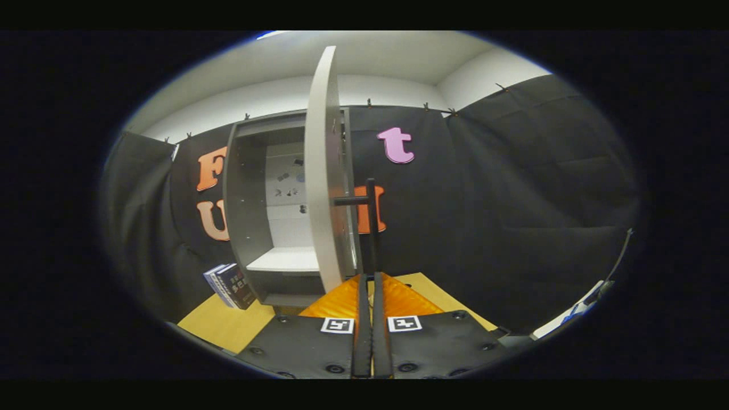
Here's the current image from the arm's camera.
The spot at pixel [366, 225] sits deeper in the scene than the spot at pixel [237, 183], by 40.2 cm.
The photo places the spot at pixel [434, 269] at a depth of 93.9 cm.
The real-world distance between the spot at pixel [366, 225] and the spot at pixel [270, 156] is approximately 64.0 cm.
